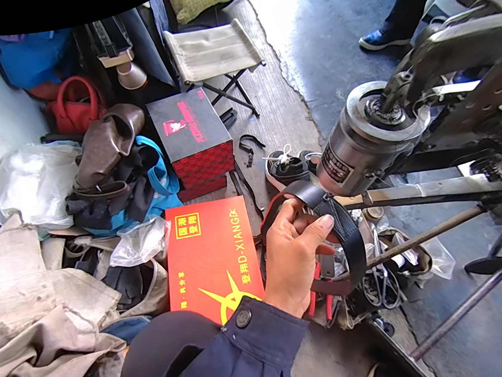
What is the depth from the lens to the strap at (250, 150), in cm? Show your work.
Edges: (263, 143), (246, 167)
Actual size across the view ≈ 10.6 cm
Size in pixels = √((263 - 246)² + (167 - 143)²) = 29 px
Focal length ≈ 240 px
Depth = focal length · actual size / size in pixels = 240 · 10.6 / 29 = 87.7 cm
